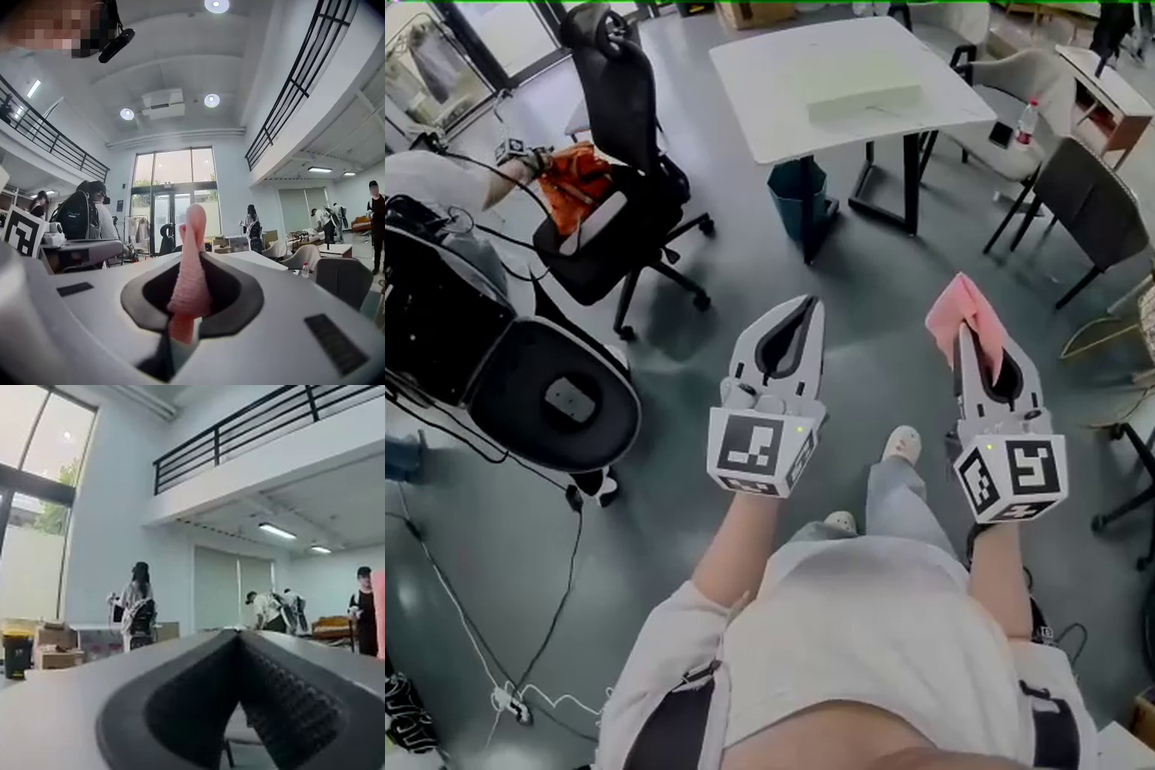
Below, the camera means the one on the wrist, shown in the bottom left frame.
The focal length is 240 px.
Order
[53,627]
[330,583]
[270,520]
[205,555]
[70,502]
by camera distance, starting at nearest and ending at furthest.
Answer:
[53,627], [70,502], [270,520], [205,555], [330,583]

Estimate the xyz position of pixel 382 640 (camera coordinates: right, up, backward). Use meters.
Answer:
(0.141, -0.057, -0.159)

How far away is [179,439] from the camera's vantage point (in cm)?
420.3

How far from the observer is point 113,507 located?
399.2cm

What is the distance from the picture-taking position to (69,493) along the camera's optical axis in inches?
145.78

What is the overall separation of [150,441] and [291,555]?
209.91 inches

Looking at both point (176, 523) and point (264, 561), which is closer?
point (176, 523)

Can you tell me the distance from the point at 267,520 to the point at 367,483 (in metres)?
2.083

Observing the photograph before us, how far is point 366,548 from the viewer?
5772mm

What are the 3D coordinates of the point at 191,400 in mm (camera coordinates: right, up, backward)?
(-148, 3467, -4073)

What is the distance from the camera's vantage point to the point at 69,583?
354.6 centimetres

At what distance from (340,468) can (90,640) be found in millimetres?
3836

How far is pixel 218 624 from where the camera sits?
5.600m

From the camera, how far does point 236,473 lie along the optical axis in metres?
2.801

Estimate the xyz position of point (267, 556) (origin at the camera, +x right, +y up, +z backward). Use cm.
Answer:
(213.3, 56.0, -687.9)

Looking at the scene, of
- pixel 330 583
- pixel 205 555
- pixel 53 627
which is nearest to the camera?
pixel 53 627

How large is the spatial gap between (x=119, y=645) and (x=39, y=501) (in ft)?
7.937

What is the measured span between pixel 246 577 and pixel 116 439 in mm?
4401

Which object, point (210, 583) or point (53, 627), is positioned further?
point (210, 583)

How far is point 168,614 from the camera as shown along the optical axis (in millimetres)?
4647

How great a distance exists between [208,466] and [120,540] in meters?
1.878

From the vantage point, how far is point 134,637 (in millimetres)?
2998

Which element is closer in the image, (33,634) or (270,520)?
(33,634)
